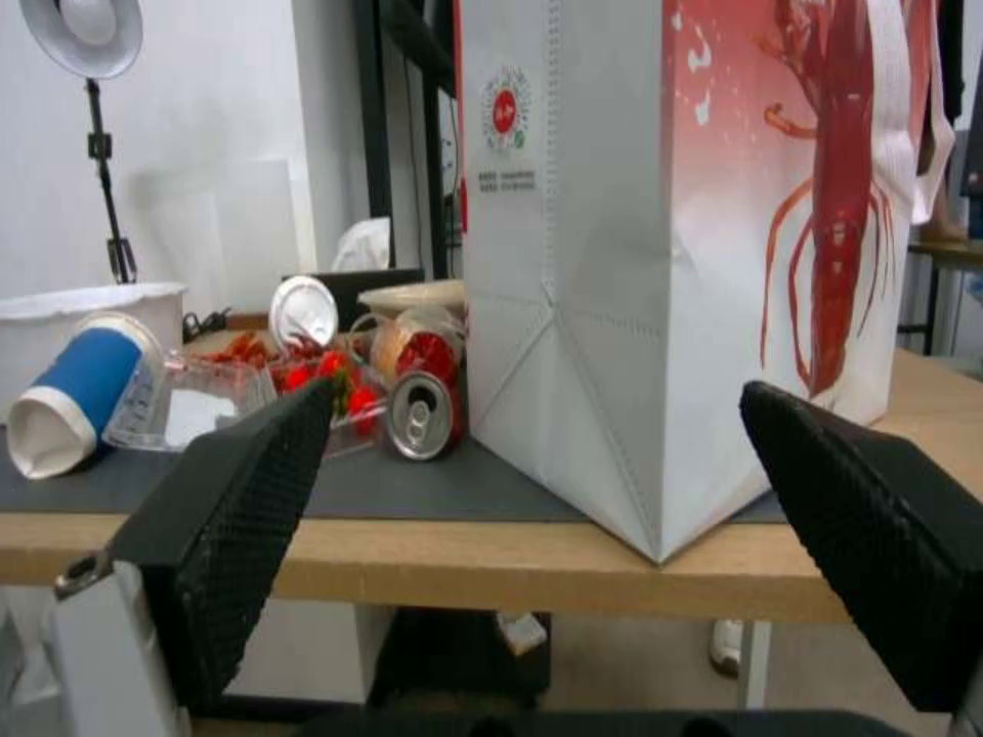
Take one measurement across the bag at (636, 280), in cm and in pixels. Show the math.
True span ~ 30.6 cm
Endpoints: (466, 280), (901, 280)
Apparent span = 901 - 466 = 435 px
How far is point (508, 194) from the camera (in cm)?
32.5
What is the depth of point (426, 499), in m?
0.324
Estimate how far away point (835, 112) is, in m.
0.258
